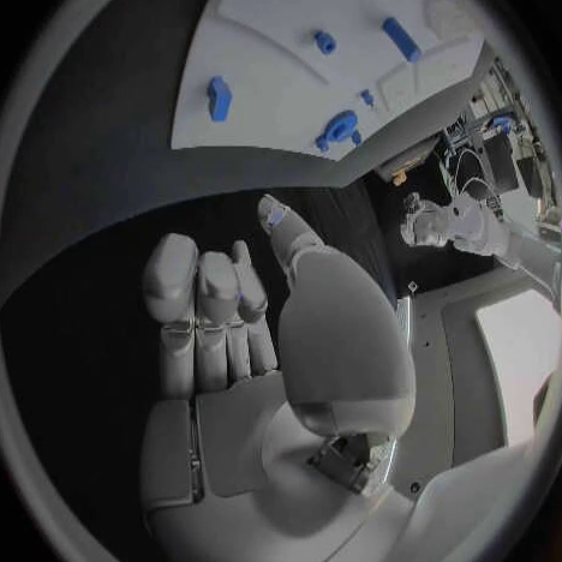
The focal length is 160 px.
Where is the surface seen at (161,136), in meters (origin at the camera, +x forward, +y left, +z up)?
(0.105, 0.114, 0.112)

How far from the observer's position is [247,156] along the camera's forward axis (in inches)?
8.48

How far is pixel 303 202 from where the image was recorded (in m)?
1.02

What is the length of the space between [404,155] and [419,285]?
2010 millimetres

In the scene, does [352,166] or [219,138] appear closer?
[219,138]

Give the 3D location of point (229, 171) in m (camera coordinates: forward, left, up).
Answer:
(0.227, 0.081, 0.140)

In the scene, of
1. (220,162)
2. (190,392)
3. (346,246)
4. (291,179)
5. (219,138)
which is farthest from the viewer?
(346,246)

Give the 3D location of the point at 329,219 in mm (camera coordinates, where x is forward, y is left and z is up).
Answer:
(1219, -387, 393)

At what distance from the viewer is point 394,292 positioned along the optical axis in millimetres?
2337

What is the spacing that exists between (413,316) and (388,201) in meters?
1.52

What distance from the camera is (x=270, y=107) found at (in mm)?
139

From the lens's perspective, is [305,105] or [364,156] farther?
[364,156]

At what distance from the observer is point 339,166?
0.43m

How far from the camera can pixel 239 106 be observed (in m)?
0.12

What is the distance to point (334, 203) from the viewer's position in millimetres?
1330

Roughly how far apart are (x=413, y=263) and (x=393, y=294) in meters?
0.60

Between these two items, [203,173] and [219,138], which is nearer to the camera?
[219,138]

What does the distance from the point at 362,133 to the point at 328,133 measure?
0.421ft

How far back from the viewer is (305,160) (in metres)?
0.31

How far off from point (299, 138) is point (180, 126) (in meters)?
0.18

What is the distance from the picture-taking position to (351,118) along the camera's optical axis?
188 millimetres

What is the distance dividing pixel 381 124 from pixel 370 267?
1.64 meters

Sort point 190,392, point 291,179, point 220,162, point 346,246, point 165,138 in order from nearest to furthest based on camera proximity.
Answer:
1. point 190,392
2. point 165,138
3. point 220,162
4. point 291,179
5. point 346,246
